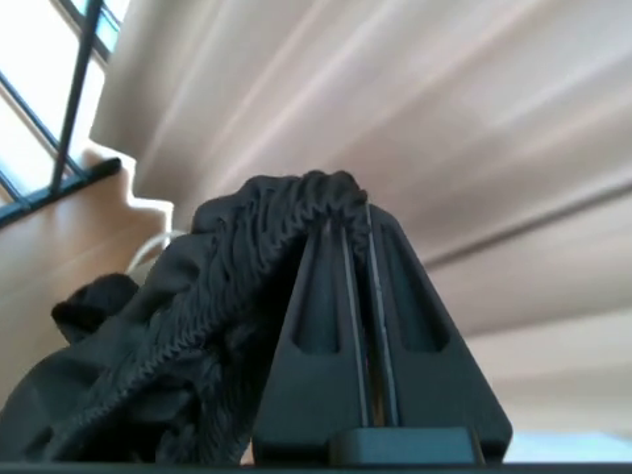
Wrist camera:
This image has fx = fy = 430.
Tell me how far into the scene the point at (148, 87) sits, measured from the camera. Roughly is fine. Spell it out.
nine hundred sixty-three millimetres

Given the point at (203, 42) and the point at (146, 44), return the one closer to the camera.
the point at (203, 42)

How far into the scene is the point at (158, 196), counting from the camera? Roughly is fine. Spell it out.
one thousand two hundred thirty-nine millimetres

